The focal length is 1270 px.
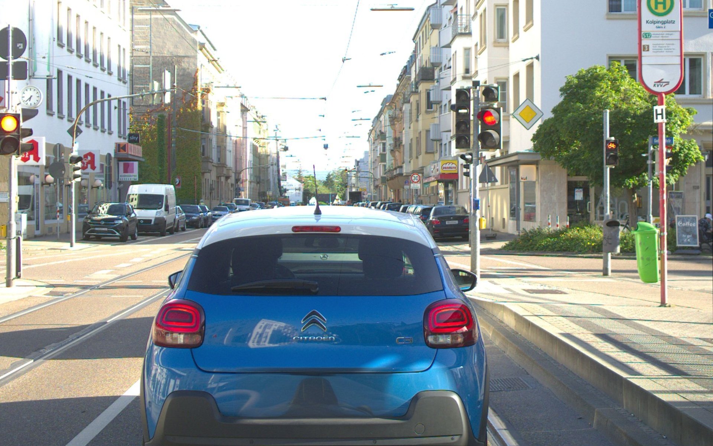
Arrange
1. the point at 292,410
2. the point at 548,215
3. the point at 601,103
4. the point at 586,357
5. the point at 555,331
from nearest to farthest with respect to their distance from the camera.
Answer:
the point at 292,410 < the point at 586,357 < the point at 555,331 < the point at 601,103 < the point at 548,215

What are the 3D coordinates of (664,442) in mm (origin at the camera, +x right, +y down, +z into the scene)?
(1817, 1297, 7435)

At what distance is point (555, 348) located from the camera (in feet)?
38.1

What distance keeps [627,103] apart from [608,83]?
263 centimetres

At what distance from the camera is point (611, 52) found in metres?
48.1

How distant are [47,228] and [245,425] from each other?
1862 inches

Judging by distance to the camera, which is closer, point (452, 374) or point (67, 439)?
point (452, 374)

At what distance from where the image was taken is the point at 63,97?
55195mm

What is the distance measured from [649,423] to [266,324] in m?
3.28

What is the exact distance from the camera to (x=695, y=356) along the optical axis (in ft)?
32.8

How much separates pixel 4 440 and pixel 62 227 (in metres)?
47.9

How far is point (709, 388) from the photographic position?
8.25 m

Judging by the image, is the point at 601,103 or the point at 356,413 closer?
the point at 356,413

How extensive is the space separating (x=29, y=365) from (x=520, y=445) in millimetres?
5793

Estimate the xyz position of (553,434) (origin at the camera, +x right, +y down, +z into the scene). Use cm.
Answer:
(133, 143, 849)

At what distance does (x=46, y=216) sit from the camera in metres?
51.8

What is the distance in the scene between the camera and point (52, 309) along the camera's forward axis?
18282mm

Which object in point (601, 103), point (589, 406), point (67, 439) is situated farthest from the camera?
point (601, 103)

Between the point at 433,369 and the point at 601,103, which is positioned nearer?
the point at 433,369

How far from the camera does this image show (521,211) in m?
56.2

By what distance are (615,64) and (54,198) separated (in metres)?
23.5

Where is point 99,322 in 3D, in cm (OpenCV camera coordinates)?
(-324, 131, 1621)

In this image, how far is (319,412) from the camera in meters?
5.80
